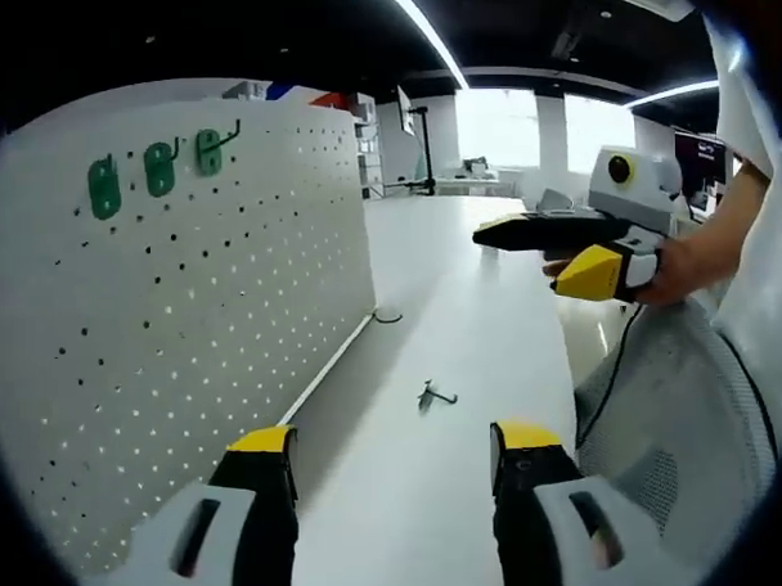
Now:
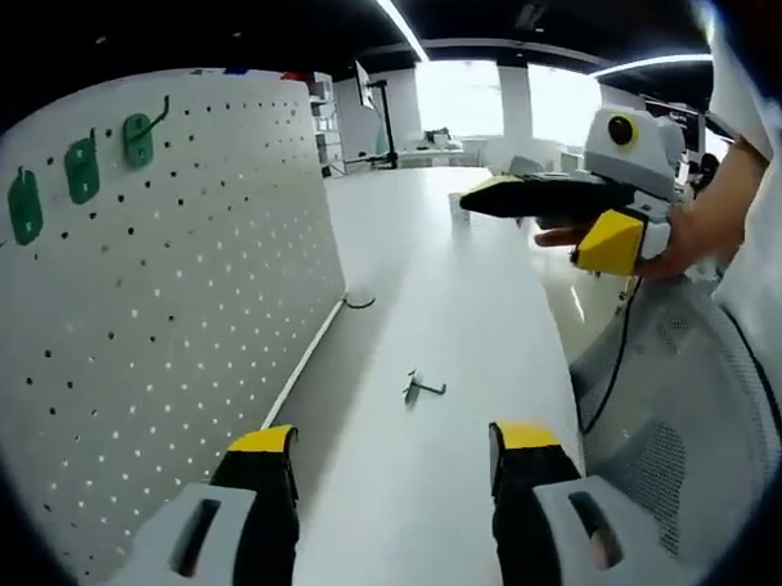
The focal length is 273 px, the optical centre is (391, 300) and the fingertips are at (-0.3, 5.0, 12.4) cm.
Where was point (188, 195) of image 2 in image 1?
[248, 204]
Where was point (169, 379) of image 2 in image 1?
[192, 372]
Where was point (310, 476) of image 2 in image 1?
[317, 476]
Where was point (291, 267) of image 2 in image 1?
[328, 279]
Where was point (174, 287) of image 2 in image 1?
[229, 282]
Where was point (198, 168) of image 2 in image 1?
[258, 182]
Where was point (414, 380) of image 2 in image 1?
[429, 388]
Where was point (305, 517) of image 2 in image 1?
[309, 515]
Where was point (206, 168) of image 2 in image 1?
[265, 182]
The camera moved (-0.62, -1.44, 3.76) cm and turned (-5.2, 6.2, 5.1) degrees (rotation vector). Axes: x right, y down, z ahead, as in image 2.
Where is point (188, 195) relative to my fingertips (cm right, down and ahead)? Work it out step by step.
Match in image 1: (248, 204)
Lens distortion: too large to triangulate
Estimated depth ~ 16.4 cm
Right of the camera ~ -16.5 cm
Down from the camera ~ -8.6 cm
Offset = (right, down, depth) - fingertips = (-16.5, -8.6, 16.4) - (-0.3, 5.0, 12.4) = (-16.2, -13.6, 4.0) cm
If I closed now, would that point be between the fingertips? no
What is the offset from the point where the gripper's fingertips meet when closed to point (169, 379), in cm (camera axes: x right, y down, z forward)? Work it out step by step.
Match in image 1: (192, 372)
Lens distortion: too large to triangulate
Estimated depth ~ 15.6 cm
Right of the camera ~ -17.7 cm
Down from the camera ~ 6.3 cm
Offset = (right, down, depth) - fingertips = (-17.7, 6.3, 15.6) - (-0.3, 5.0, 12.4) = (-17.4, 1.3, 3.2) cm
If I closed now, would that point be between the fingertips? no
